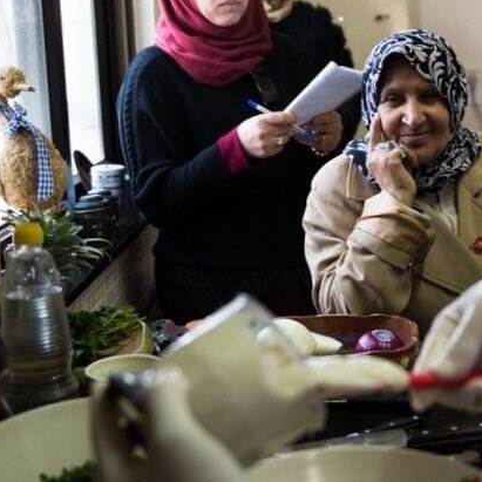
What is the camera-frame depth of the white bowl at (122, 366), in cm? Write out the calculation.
Edges: (84, 374), (158, 357)
Physical size across the view ≈ 10.5 cm
Size in the image = √((158 − 84)² + (374 − 357)²) = 76 px
Focal length ≈ 930 px
Depth = focal length × physical size / size in the image = 930 × 10.5 / 76 = 128.5 cm
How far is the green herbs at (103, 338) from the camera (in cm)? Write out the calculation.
Edges: (68, 323), (141, 323)
Physical size across the view ≈ 11.7 cm
Size in the image = 141 − 68 = 73 px
Depth = focal length × physical size / size in the image = 930 × 11.7 / 73 = 149.1 cm
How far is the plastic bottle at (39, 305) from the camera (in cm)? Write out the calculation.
Edges: (28, 221), (43, 405)
Physical size across the view ≈ 23.3 cm
Size in the image = √((43 − 28)² + (405 − 221)²) = 185 px
Depth = focal length × physical size / size in the image = 930 × 23.3 / 185 = 117.1 cm
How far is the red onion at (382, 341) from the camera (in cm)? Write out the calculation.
Edges: (355, 346), (401, 340)
Physical size across the view ≈ 7.5 cm
Size in the image = √((401 − 355)² + (346 − 340)²) = 46 px
Depth = focal length × physical size / size in the image = 930 × 7.5 / 46 = 151.6 cm
